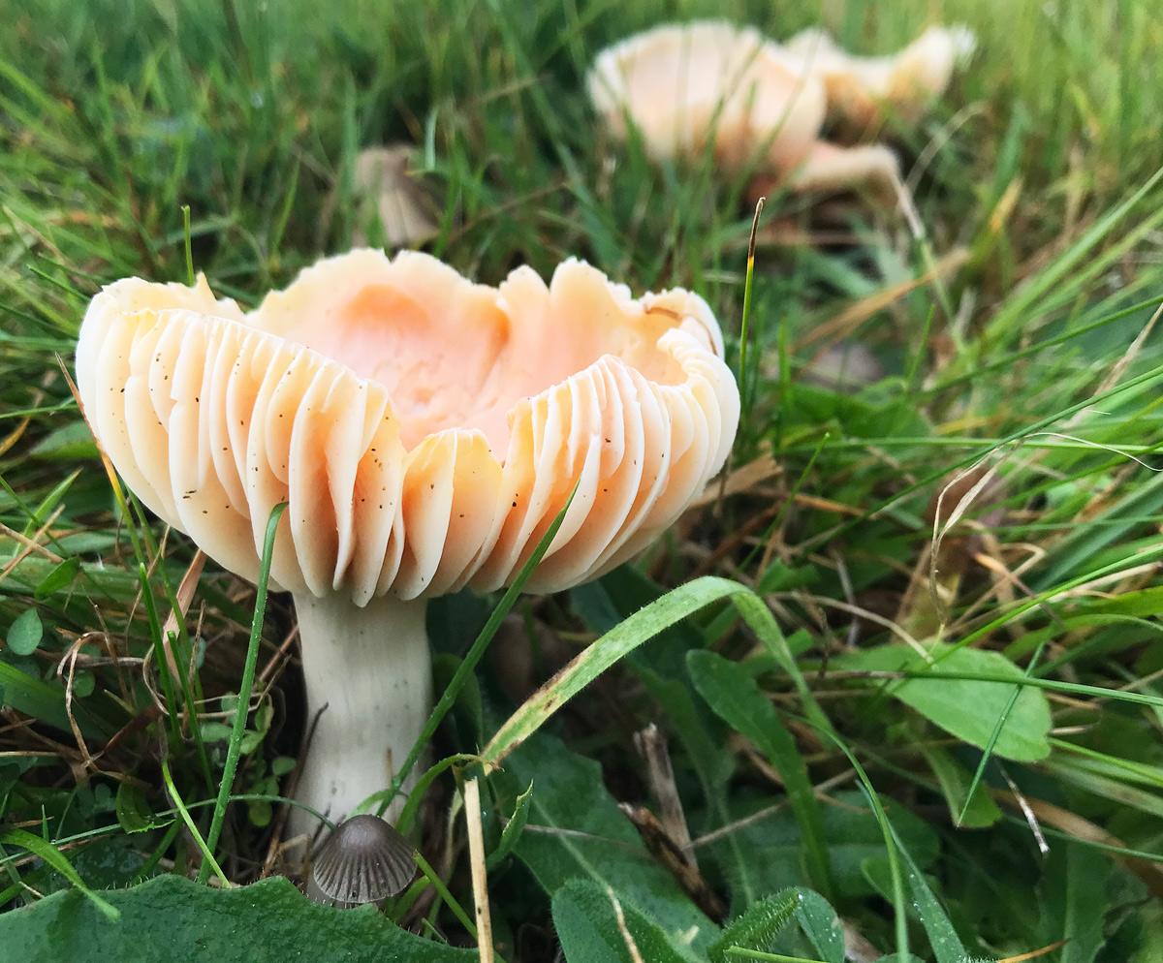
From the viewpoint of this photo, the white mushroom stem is 13 cm away.
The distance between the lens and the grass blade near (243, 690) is 11 cm.
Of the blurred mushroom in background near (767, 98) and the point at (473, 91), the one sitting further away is the blurred mushroom in background near (767, 98).
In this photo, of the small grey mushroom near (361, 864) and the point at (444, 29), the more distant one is the point at (444, 29).
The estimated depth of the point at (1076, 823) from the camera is 13 cm.
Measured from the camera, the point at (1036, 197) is 22 cm away.
